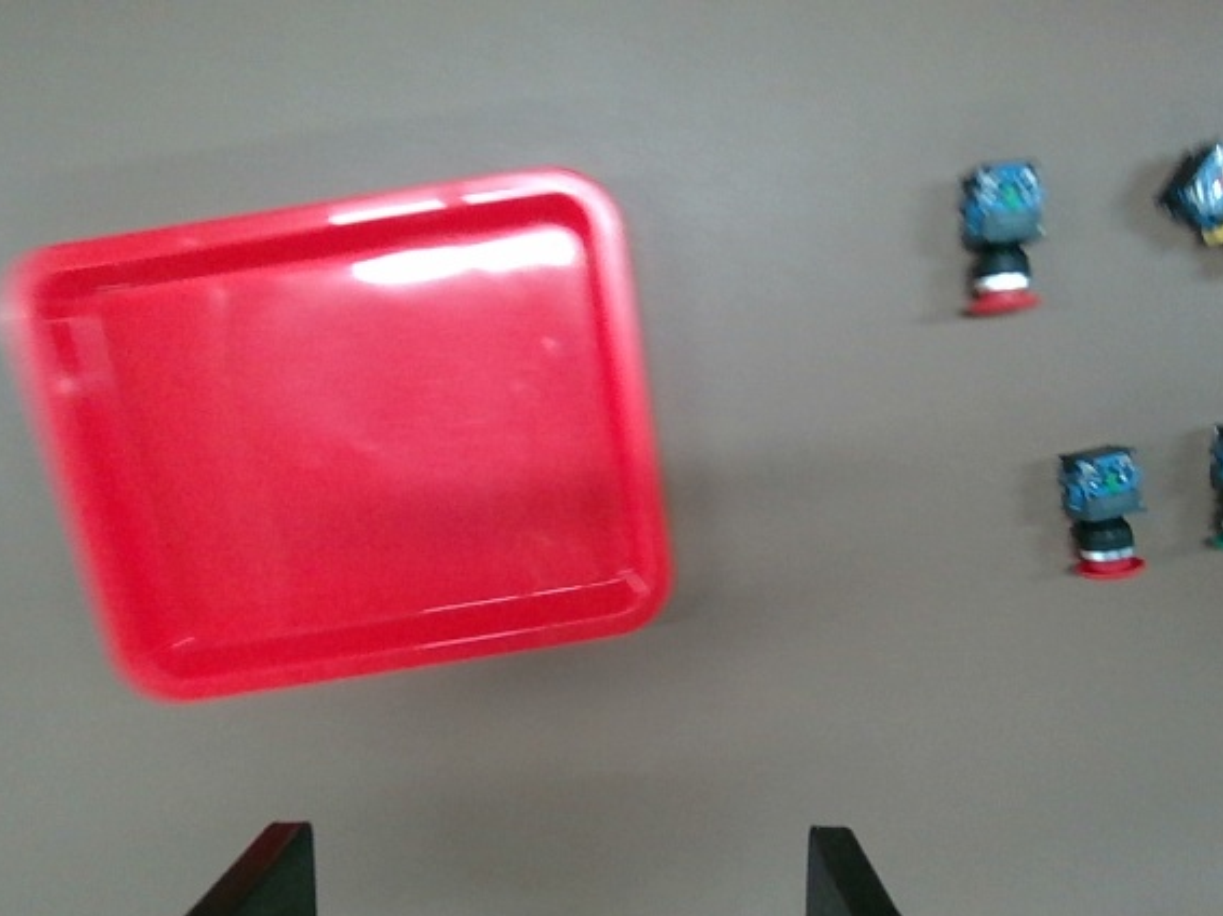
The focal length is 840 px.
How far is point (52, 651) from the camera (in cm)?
51.9
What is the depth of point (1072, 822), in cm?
57.6
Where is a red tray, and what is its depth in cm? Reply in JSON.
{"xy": [327, 433], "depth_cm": 49.3}
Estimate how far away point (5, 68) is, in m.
0.44
